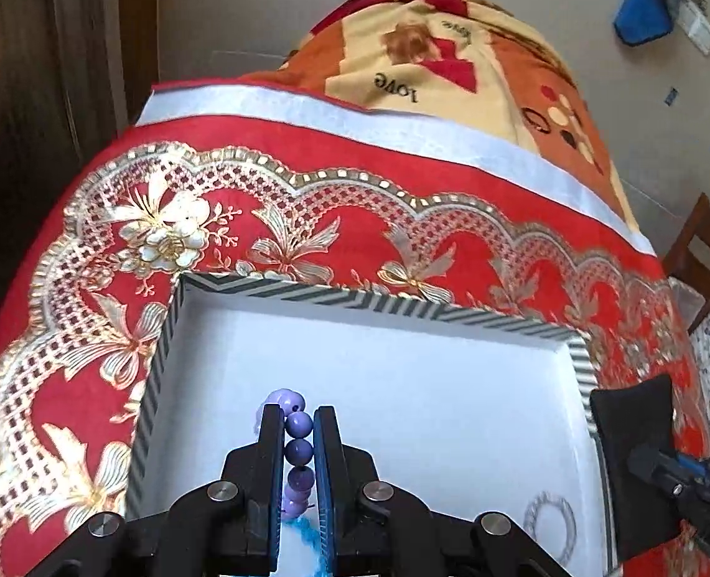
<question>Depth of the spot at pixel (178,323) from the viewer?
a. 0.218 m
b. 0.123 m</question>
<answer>a.</answer>
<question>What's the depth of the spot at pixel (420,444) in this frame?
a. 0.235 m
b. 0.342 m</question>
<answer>a.</answer>
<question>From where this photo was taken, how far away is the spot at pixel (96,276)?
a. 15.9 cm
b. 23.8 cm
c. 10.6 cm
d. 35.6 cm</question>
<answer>b.</answer>
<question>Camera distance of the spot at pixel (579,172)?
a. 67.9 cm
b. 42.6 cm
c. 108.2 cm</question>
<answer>b.</answer>
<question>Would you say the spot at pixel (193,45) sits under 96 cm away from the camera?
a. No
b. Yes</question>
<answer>b.</answer>
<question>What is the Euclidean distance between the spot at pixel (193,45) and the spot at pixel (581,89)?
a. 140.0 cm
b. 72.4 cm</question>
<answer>b.</answer>
